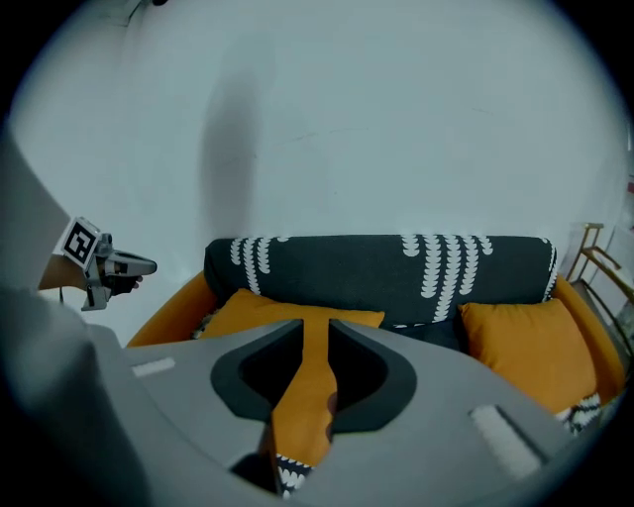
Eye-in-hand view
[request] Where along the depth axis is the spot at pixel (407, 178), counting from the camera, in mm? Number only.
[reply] 334
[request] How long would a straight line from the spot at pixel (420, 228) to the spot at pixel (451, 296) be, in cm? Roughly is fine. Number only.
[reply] 23
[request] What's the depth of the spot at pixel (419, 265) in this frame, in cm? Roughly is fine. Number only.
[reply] 37
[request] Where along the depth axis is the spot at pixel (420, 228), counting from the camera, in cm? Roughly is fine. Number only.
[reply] 38
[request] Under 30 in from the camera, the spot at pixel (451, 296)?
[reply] yes
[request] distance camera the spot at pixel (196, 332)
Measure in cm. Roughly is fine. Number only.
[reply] 46
